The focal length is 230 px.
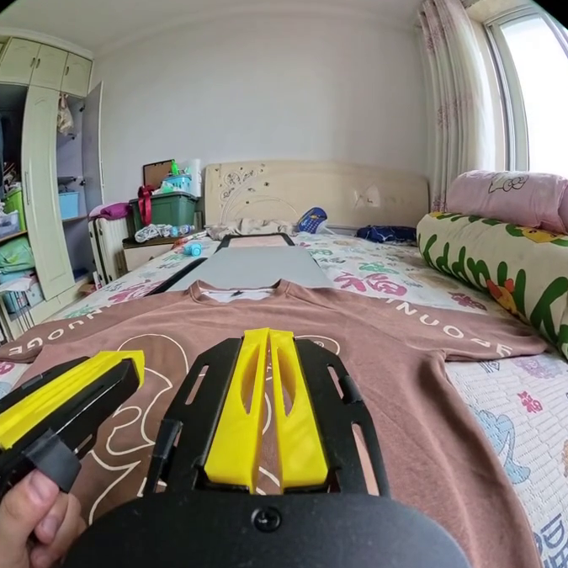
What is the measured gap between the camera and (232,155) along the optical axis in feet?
7.930

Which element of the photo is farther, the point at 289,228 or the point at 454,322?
the point at 289,228

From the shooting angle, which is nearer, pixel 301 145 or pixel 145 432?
pixel 145 432

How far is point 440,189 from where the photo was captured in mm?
2020

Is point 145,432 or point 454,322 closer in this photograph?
point 145,432

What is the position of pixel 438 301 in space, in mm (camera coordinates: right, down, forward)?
(518, 35, 700)

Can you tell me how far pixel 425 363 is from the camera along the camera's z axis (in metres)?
0.350

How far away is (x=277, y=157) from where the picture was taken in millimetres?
2417

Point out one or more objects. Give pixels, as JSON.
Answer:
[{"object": "rolled quilt", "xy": [531, 281]}]

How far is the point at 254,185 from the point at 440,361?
245.4 cm

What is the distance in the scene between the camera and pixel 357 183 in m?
2.414

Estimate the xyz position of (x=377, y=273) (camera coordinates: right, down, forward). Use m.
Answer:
(0.385, -0.052, 0.949)

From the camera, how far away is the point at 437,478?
0.163m

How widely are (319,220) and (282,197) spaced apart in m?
0.451

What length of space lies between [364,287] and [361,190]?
203.5cm

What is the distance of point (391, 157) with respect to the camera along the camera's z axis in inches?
92.85

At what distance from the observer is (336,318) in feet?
1.638

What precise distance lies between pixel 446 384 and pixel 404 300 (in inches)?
16.00
